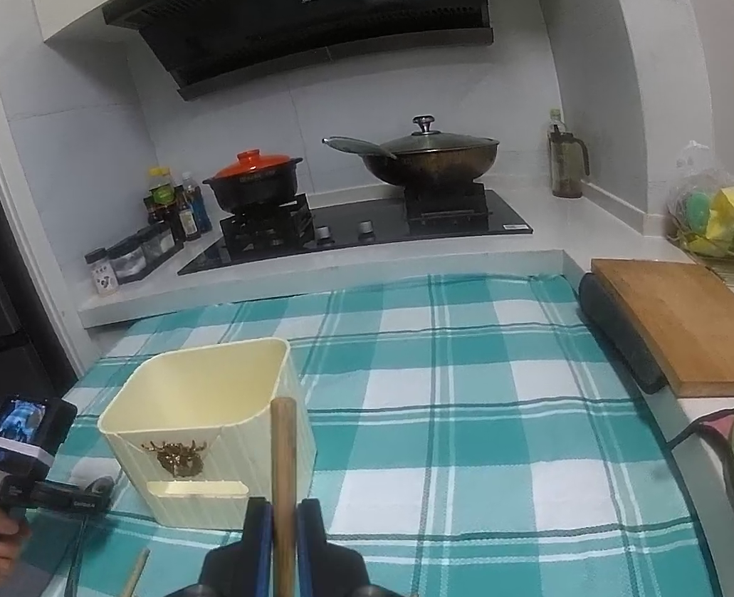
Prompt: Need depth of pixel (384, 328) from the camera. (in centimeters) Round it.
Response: around 64 cm

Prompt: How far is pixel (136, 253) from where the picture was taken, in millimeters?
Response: around 968 mm

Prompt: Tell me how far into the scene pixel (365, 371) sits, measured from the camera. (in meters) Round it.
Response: around 0.55 m

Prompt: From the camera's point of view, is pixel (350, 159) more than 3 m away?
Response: no

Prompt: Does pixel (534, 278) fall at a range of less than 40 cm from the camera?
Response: no

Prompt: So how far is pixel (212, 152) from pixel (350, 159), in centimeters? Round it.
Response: around 43 cm

